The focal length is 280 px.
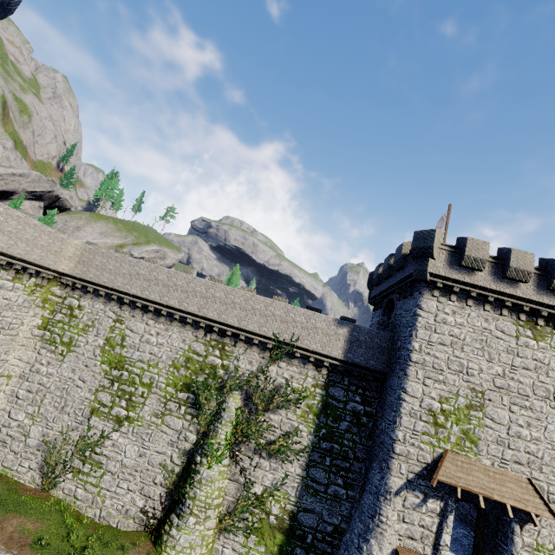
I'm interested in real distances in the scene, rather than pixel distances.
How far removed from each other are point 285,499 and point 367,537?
5.08 metres

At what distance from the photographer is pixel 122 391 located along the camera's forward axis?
19.0 metres

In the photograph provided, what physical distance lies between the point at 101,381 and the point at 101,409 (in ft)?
6.07

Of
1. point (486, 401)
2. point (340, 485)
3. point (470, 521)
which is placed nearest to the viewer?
point (486, 401)

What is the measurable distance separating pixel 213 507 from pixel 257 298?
12.9 m

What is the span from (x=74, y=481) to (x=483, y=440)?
80.9 ft

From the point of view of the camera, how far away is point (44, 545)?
14.1 metres

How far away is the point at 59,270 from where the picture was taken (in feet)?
66.9

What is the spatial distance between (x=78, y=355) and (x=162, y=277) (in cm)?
798

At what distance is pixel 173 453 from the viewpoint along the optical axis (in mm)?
17984

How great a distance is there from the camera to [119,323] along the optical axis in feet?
66.3

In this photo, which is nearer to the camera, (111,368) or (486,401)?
(486,401)

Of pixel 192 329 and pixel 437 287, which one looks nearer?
pixel 437 287

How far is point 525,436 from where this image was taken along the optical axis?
588 inches

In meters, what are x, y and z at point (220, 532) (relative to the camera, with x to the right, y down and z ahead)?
(-3.44, 15.49, 16.83)

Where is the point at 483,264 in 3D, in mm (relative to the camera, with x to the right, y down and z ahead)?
(12188, -795, 16422)

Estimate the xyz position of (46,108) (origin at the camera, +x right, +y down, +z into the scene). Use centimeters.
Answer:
(-6553, -4783, 7869)

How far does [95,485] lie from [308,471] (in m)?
13.6

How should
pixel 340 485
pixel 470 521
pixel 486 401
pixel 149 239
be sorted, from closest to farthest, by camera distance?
pixel 486 401, pixel 340 485, pixel 470 521, pixel 149 239

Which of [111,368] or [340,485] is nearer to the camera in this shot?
[340,485]

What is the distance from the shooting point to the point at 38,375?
19.5m

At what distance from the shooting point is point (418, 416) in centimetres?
1534

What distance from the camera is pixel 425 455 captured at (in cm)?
1486
